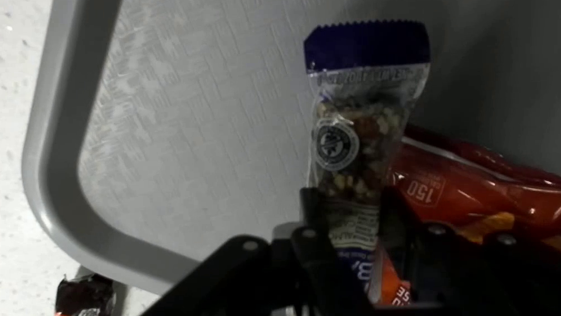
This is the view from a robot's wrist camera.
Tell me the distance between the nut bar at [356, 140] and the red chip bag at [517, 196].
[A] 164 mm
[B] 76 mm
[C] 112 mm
[B] 76 mm
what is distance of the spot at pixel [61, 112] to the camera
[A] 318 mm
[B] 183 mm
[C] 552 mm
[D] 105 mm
[B] 183 mm
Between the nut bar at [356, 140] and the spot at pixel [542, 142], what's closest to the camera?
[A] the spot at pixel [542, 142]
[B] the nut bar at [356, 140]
[B] the nut bar at [356, 140]
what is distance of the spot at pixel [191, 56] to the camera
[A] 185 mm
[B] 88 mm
[A] 185 mm
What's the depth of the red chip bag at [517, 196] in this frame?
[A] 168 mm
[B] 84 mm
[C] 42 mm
[A] 168 mm
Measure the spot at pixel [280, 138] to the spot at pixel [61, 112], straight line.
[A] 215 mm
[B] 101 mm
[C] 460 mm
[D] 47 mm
[B] 101 mm
